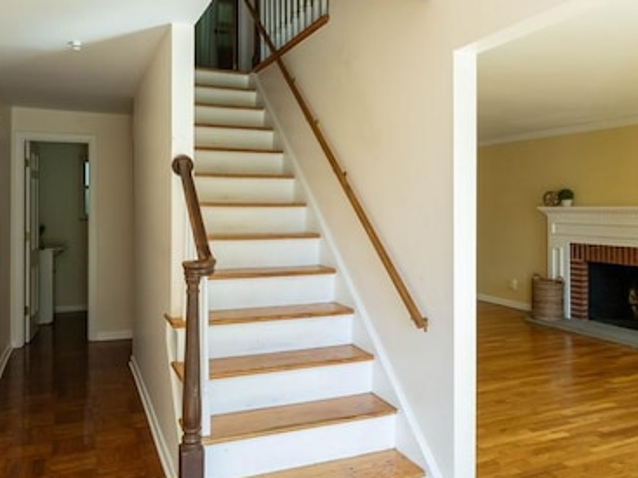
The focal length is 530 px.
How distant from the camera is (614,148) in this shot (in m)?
5.58

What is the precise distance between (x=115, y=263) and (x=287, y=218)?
8.17 feet

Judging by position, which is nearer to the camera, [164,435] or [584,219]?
[164,435]

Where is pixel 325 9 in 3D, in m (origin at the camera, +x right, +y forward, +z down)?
(0.04, 3.23, -1.42)

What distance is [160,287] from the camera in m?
2.92

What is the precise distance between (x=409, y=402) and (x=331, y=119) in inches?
66.0

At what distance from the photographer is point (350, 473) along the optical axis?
2.27 meters

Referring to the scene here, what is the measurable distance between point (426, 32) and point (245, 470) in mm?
1974

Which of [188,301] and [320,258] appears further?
[320,258]

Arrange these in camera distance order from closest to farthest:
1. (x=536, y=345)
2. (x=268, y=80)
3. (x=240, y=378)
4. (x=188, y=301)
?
(x=188, y=301) < (x=240, y=378) < (x=268, y=80) < (x=536, y=345)

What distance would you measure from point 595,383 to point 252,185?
2.87 m

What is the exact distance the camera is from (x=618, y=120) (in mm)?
5449

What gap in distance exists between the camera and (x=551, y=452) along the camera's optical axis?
9.43 feet

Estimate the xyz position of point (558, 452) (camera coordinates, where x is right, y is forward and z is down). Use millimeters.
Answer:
(1246, 2878, 1112)

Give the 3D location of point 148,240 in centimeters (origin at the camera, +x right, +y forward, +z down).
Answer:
(-112, 344, 1)

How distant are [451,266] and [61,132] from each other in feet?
13.6

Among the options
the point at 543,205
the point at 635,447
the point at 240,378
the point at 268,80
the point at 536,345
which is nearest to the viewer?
the point at 240,378

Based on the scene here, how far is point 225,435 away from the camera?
217 centimetres

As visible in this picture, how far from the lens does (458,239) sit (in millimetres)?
2103

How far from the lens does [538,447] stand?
9.62 ft

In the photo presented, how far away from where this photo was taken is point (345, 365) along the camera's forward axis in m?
2.61

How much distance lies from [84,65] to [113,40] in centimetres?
63

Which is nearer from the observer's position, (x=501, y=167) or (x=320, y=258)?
(x=320, y=258)
